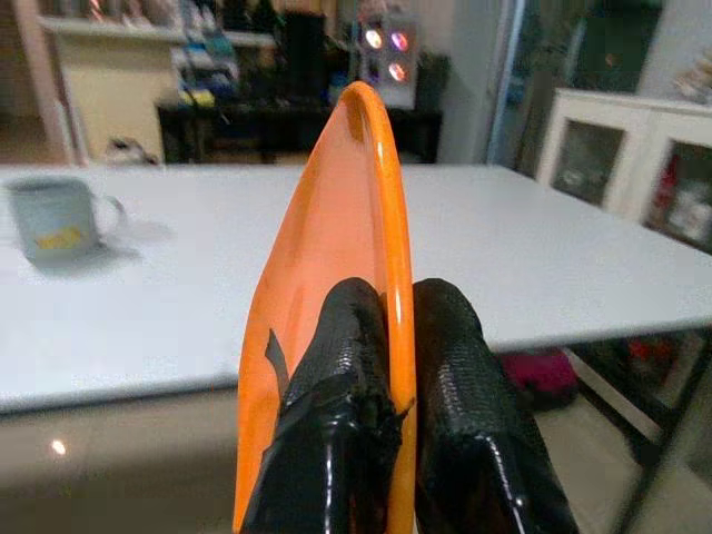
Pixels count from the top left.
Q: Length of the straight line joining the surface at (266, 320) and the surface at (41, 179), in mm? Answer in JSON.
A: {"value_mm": 442}
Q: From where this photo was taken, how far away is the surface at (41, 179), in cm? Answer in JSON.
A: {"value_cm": 50.9}
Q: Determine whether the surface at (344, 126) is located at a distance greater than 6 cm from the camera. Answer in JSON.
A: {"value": true}
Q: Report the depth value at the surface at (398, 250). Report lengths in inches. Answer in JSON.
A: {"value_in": 2.9}
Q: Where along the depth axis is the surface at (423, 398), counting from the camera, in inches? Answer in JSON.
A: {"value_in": 2.6}
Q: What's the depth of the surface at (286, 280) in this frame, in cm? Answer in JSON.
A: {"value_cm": 19.9}
